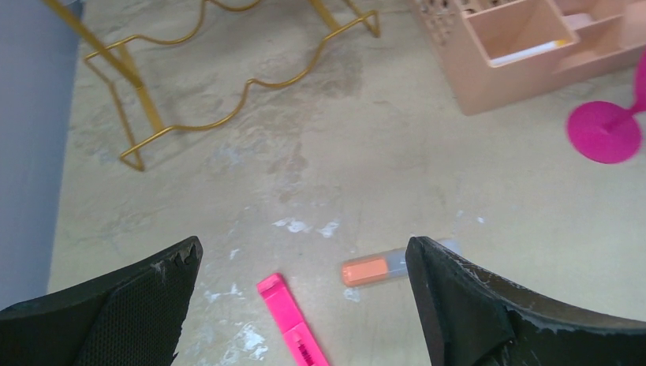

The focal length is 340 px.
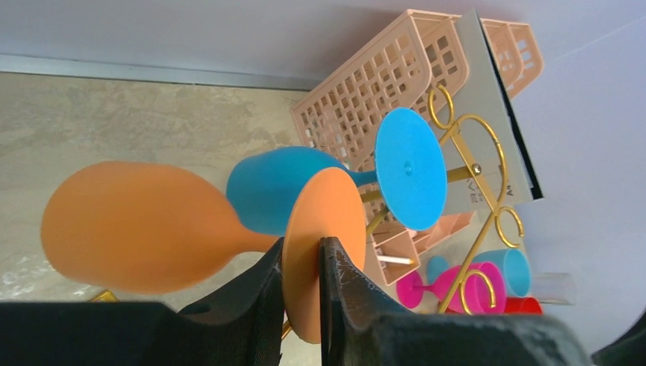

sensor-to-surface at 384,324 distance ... 33 mm
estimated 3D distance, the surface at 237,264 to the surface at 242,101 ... 253 mm
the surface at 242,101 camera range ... 542 mm
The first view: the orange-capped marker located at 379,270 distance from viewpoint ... 327 mm
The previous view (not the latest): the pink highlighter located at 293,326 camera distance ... 326 mm
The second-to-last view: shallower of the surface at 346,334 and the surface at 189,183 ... The surface at 346,334
